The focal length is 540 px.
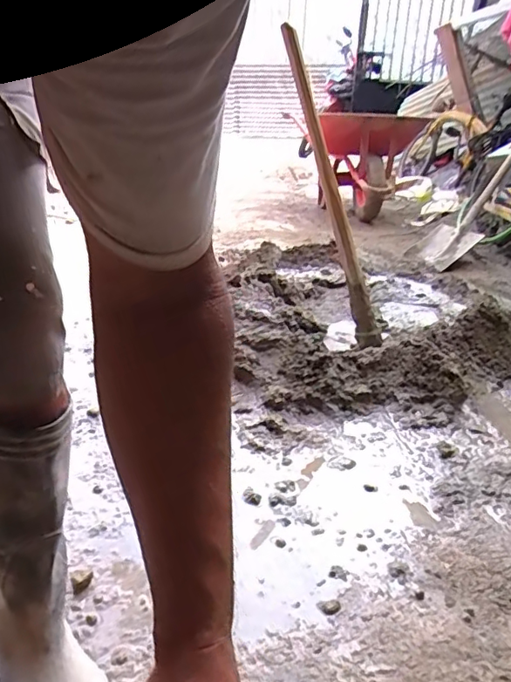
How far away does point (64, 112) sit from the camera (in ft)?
0.866

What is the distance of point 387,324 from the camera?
1.578 meters

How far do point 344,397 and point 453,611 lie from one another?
1.726 ft

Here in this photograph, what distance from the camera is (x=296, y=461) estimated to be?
1054mm

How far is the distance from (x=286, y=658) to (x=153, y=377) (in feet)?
1.640

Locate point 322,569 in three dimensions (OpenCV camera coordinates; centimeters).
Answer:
(9.9, 33.9, 80.5)

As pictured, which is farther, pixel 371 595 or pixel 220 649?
pixel 371 595

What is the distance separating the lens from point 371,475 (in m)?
1.020

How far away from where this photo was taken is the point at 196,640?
1.073ft

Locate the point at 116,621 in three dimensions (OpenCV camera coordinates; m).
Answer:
(-0.182, 0.367, 0.710)

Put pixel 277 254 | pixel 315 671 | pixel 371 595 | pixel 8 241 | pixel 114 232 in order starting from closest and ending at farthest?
1. pixel 114 232
2. pixel 8 241
3. pixel 315 671
4. pixel 371 595
5. pixel 277 254

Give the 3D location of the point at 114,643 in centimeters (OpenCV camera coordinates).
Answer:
(-17.8, 38.3, 68.7)

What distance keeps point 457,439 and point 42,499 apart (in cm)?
87.1

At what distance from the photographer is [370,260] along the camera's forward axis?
2302 mm

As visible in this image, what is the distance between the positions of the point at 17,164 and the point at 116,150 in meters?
0.221

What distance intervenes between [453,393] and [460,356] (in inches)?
6.54

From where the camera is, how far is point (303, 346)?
1303mm

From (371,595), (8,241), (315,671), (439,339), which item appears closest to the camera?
(8,241)

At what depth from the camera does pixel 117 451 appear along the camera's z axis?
0.378 metres

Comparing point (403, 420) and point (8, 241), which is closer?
point (8, 241)

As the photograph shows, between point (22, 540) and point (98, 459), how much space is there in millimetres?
487

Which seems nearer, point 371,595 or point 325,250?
point 371,595

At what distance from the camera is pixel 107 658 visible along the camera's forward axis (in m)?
0.669
